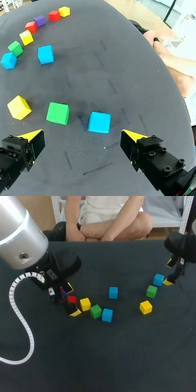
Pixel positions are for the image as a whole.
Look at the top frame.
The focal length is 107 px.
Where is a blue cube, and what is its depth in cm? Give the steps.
Location: (98, 122)
Endpoints: (89, 121), (110, 124)
Span in the image = sqrt((110 - 89)^2 + (124 - 121)^2) = 21 px
True span ≈ 3.3 cm
Distance = focal length * true span / span in the image = 107 * 3.3 / 21 = 16.8 cm
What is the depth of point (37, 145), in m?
0.08
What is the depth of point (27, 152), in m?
0.06
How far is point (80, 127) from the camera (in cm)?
18.2
